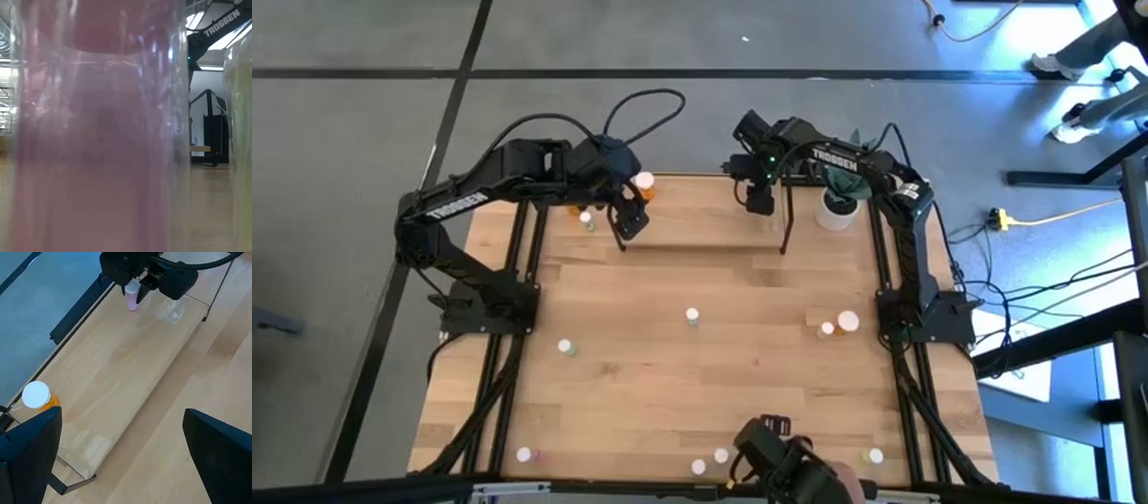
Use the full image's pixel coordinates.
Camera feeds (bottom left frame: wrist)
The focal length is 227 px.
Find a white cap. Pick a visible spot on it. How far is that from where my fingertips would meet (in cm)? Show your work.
Where the fingertips would meet: at (123, 420), depth ≈ 11.0 cm
White cap: at (36, 395), depth ≈ 36.6 cm
Ahead = object depth - fingertip depth = 36.6 - 11.0 = 25.6 cm
Right of the fingertips ≈ -11.7 cm
Down from the fingertips ≈ 0.5 cm
Distance = √(ahead² + right² + down²) = √(25.6² + (-11.7)² + 0.5²) = 28.2 cm
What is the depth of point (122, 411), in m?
0.403
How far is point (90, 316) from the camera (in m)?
0.483
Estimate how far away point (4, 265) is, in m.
1.856
